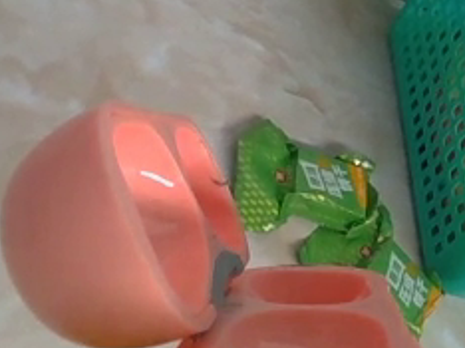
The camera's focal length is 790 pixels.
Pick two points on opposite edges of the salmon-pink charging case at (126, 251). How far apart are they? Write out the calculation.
Physical span ≈ 2.0 cm
Endpoints: (78, 118), (160, 342)
Span in pixels = √((160 − 78)² + (342 − 118)²) = 239 px
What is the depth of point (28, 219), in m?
0.062
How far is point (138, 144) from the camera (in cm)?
7.4
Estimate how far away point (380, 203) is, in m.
0.427
